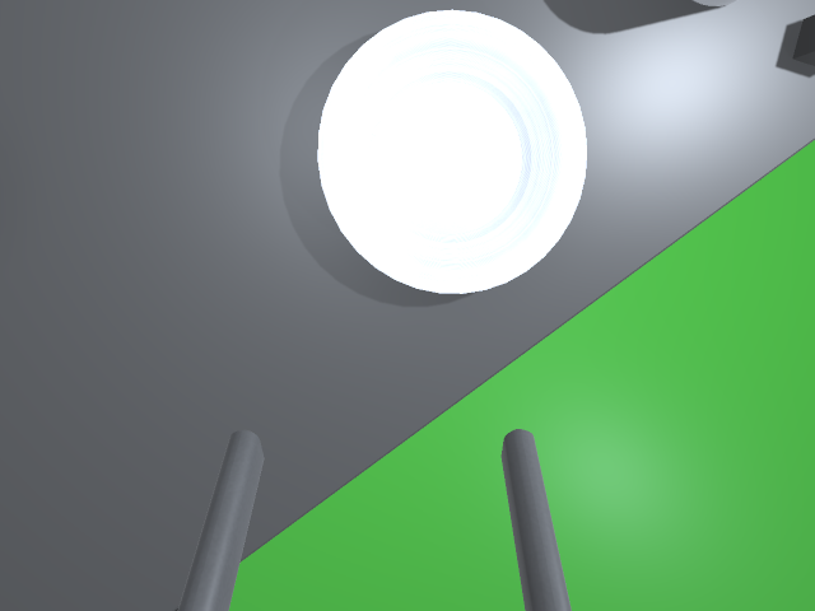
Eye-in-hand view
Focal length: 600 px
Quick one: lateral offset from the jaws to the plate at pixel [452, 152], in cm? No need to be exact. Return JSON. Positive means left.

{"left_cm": -3}

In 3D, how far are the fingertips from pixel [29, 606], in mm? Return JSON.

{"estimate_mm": 352}

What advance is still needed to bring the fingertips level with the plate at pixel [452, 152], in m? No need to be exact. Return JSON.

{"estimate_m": 0.26}

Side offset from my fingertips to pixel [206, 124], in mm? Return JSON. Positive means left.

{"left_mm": 109}

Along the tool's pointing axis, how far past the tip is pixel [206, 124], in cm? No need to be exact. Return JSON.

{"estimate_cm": 25}

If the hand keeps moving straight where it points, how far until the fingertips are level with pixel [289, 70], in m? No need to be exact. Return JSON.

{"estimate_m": 0.27}

